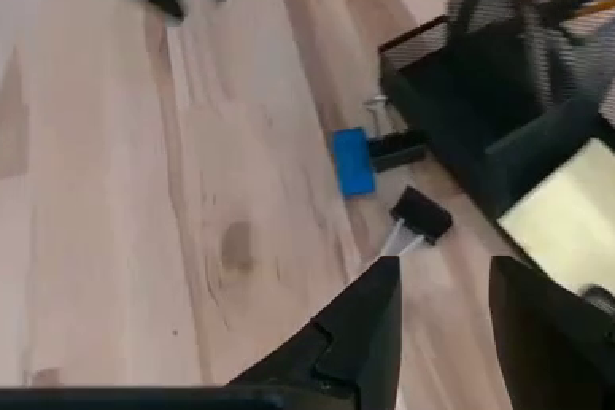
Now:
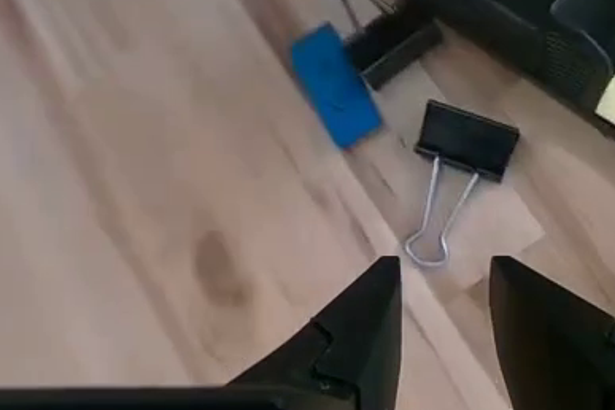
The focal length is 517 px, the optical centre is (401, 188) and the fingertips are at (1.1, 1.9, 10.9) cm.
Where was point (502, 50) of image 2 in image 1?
[457, 172]
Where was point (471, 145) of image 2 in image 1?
[424, 217]
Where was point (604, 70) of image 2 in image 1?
[504, 191]
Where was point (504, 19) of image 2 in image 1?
[462, 152]
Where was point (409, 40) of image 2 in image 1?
[406, 151]
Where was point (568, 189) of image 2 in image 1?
[471, 261]
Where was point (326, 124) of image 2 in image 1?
[340, 181]
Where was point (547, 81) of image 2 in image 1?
[476, 198]
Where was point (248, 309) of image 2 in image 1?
[249, 276]
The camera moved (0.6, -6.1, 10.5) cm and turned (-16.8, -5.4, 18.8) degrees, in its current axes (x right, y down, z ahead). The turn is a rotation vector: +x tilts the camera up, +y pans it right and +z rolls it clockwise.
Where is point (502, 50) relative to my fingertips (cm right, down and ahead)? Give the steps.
In image 1: (457, 172)
Lens distortion: small
Corrected for the turn = (457, 172) rotated by (16.8, 5.4, -18.8) degrees = (476, -12)
Disparity in y = -12 − 50 = -62 px
Pixels from centre = -12 − 188 = -200 px
Depth = (focal length × move down − pixels from centre × move ahead) / disparity = (517 × (-6.1) − (-200) × 10.5) / (-62) = (-3153.7 − (-2100)) / (-62) = -1053.7 / (-62) = 17.0 cm
Right of the camera = (x − centre x) × depth / focal length = (502 − 401) × 17.0 / 517 = 3.3 cm
Down from the camera = (y − centre y) × depth / focal length = (50 − 188) × 17.0 / 517 = -4.5 cm
From the fingertips = (right, down, depth) − fingertips = (3.3, -4.5, 17.0) − (1.1, 1.9, 10.9) = (2.2, -6.4, 6.1) cm
Would the fingertips close on that exact spot? no
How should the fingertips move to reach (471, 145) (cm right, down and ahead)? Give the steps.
In image 1: (424, 217)
Lens distortion: small
Corrected for the turn = (424, 217) rotated by (16.8, 5.4, -18.8) degrees = (457, 48)
Disparity in y = 48 − 145 = -97 px
Pixels from centre = 48 − 188 = -140 px
Depth = (focal length × move down − pixels from centre × move ahead) / disparity = (517 × (-6.1) − (-140) × 10.5) / (-97) = (-3153.7 − (-1470)) / (-97) = -1683.7 / (-97) = 17.4 cm
Right of the camera = (x − centre x) × depth / focal length = (471 − 401) × 17.4 / 517 = 2.4 cm
Down from the camera = (y − centre y) × depth / focal length = (145 − 188) × 17.4 / 517 = -1.4 cm
From the fingertips = (right, down, depth) − fingertips = (2.4, -1.4, 17.4) − (1.1, 1.9, 10.9) = (1.3, -3.3, 6.5) cm
Would the fingertips close on that exact spot? no
